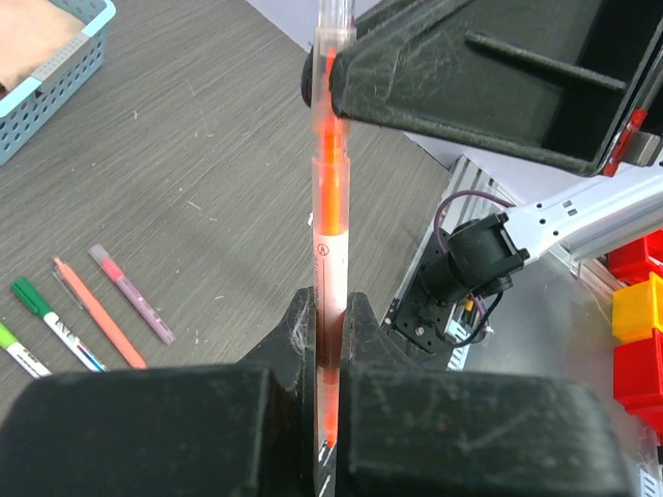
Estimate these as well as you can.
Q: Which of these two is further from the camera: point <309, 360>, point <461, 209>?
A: Point <461, 209>
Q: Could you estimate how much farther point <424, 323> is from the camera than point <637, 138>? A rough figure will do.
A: 415 mm
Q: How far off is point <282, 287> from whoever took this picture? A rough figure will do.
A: 471 mm
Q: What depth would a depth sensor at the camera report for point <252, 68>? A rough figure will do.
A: 612 mm
